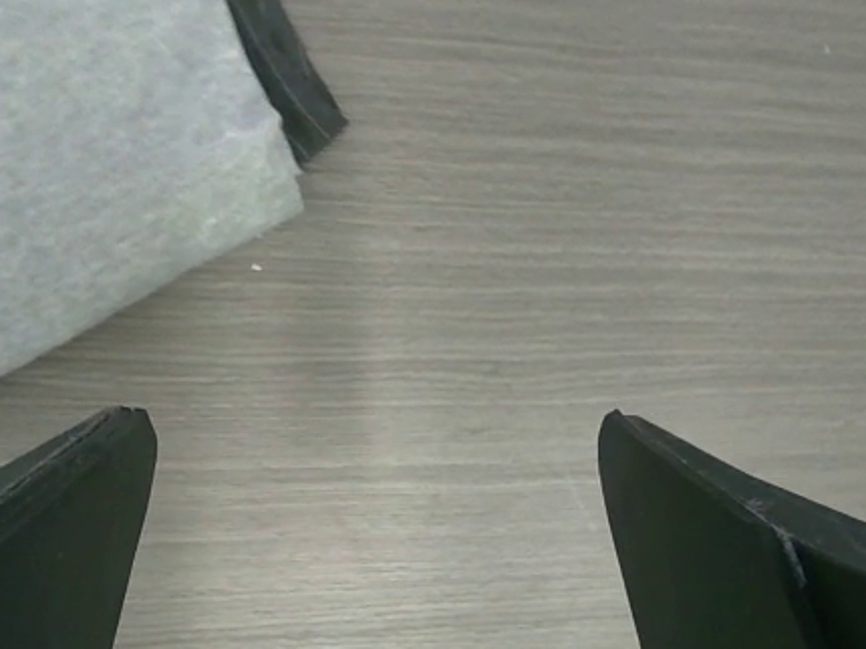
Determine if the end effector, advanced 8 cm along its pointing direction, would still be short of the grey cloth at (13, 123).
Yes
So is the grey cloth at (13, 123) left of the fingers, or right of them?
Left
